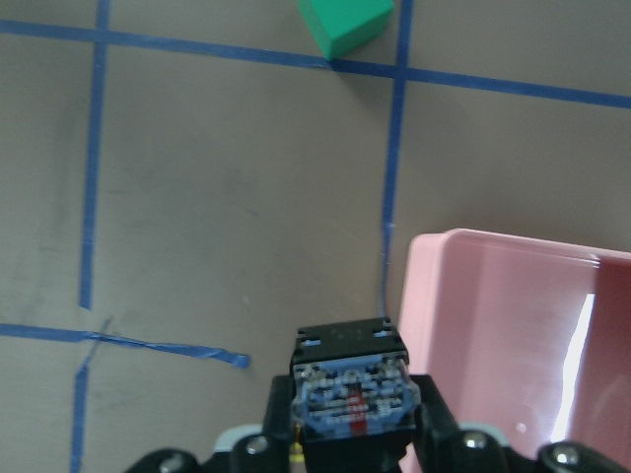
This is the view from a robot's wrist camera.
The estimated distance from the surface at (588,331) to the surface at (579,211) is 101 millimetres.
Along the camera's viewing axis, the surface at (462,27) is 360 millimetres out.
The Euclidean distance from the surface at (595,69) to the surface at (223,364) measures 383 millimetres.
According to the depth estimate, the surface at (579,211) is 374 millimetres from the camera.
